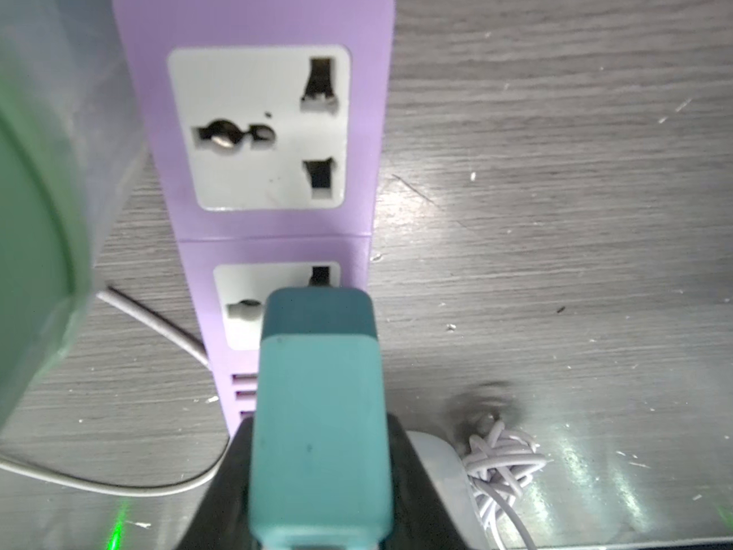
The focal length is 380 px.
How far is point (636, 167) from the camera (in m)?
0.115
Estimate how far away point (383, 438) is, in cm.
7.0
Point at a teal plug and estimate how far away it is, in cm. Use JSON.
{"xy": [320, 458], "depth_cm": 6.8}
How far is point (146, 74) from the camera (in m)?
0.068
